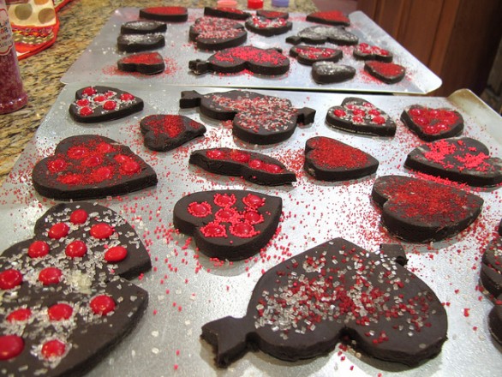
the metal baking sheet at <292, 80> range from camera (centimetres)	63
